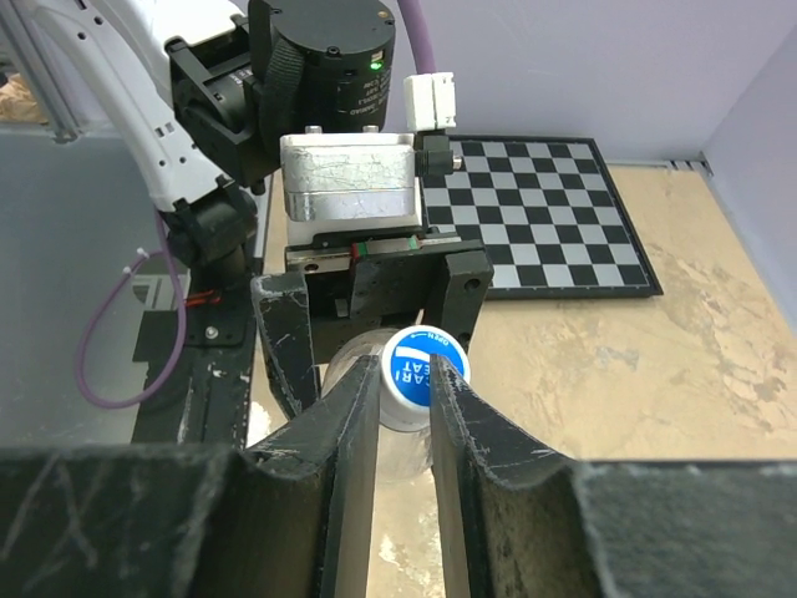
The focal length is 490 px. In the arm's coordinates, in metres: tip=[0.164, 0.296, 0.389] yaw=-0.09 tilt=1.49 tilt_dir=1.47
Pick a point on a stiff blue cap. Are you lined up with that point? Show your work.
Stiff blue cap: pixel (424, 361)
Spot straight below the gripper: (403, 367)
Gap right in the image ≈ 0.007 m
Gap up in the image ≈ 0.003 m
Image right, in the arm's axes = (cos(yaw), sin(yaw)) = (cos(-0.09), sin(-0.09)) = (0.996, -0.090)
Image up, in the arm's axes = (-sin(yaw), cos(yaw)) = (0.090, 0.996)
Move = gap right × image right + gap up × image up = 0.007 × (0.996, -0.090) + 0.003 × (0.090, 0.996) = (0.007, 0.002) m
Target = tip + move = (0.164, 0.296) + (0.007, 0.002) = (0.171, 0.298) m
Length of the move = √(0.007² + 0.002²) = 0.007 m
Lined up (within 0.02 m)? 0.007 < 0.02, so yes
